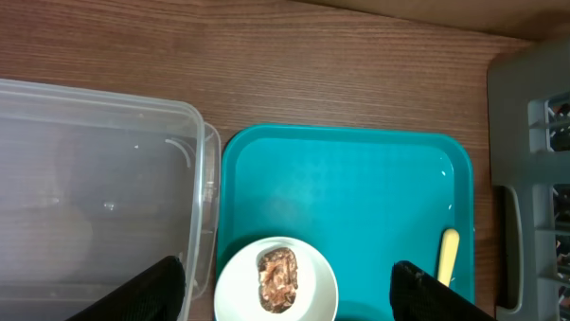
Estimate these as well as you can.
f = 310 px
### Compute the depth of the spot at (x=136, y=118) in camera coordinates. I need it in metres. Digits only.
0.322

### I'd like the distance from the camera to the spot at (x=72, y=21). I need it in metres. Digits only.
0.329

### Report the depth value at the spot at (x=226, y=75). I need it in metres. Digits only.
0.351

